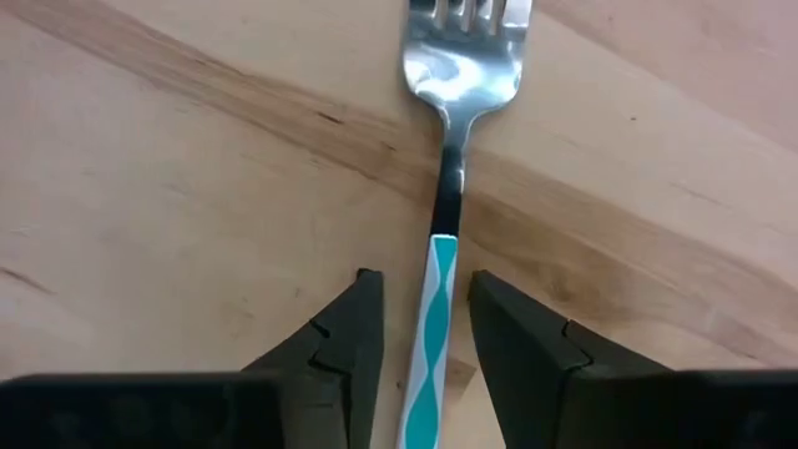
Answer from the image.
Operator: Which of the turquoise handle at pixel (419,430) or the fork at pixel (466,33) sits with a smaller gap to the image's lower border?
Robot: the turquoise handle
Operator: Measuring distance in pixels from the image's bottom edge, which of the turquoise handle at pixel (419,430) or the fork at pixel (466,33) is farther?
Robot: the fork
